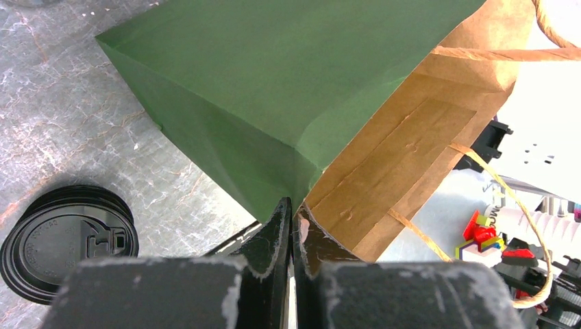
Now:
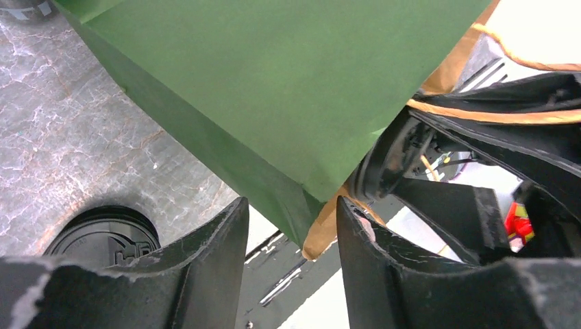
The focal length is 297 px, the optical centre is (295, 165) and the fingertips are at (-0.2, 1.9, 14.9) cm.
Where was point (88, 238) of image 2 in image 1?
[60, 220]
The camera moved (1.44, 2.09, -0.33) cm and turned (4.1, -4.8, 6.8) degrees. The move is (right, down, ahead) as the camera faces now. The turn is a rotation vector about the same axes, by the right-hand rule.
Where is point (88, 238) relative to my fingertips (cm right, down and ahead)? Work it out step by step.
In image 1: (60, 220)
Lens distortion: small
With the camera's turn undone = (60, 220) rotated by (-4.1, 4.8, -6.8) degrees = (103, 263)
Parallax in y = 263 - 238 = 25 px
Pixels from centre = 263 - 165 = 98 px
Depth = (focal length * move down - pixels from centre * move ahead) / parallax = (297 * 2.09 - 98 * (-0.33)) / 25 = (620.73 - (-32.34)) / 25 = 653.07 / 25 = 26.1 cm
Right of the camera: about -18.4 cm
Down from the camera: about 6.5 cm
Offset = (right, down, depth) - fingertips = (-18.4, 6.5, 26.1) - (-0.2, 1.9, 14.9) = (-18.2, 4.6, 11.2) cm
Between the fingers? no
